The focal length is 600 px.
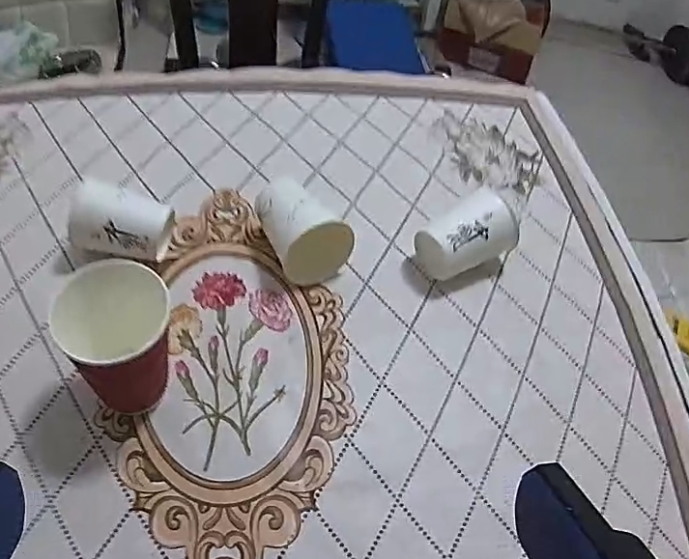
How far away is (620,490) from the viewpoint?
47.4 centimetres

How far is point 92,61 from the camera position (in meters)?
1.286

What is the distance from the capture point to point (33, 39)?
3.943 feet

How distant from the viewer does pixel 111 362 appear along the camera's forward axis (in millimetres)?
371

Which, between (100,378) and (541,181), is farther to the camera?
(541,181)

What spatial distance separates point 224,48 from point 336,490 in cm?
168.7

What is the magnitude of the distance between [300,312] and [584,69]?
8.142ft

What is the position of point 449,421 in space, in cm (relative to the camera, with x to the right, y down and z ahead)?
(9.2, 12.1, 49.8)

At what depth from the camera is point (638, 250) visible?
1.133m

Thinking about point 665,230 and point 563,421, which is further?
point 665,230

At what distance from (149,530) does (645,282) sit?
22.80 inches

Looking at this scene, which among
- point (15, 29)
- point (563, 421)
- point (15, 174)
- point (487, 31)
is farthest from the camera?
point (487, 31)

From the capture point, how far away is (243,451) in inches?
17.94

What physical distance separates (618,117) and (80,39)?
6.763 ft

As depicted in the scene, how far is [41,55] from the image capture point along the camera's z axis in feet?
4.008

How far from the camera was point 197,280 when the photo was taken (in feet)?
1.821

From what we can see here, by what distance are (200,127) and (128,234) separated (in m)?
0.231

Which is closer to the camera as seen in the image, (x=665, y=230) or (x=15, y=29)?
(x=15, y=29)

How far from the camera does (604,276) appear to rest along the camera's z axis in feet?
2.075

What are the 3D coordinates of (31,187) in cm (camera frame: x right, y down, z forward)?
(-35.2, -10.8, 60.4)

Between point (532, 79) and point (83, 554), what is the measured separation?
2.427 meters

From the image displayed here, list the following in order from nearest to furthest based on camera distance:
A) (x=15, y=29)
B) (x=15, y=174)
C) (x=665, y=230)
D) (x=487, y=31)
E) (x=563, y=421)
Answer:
1. (x=563, y=421)
2. (x=15, y=174)
3. (x=15, y=29)
4. (x=665, y=230)
5. (x=487, y=31)

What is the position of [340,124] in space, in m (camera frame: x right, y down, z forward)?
(-0.002, -0.196, 0.735)
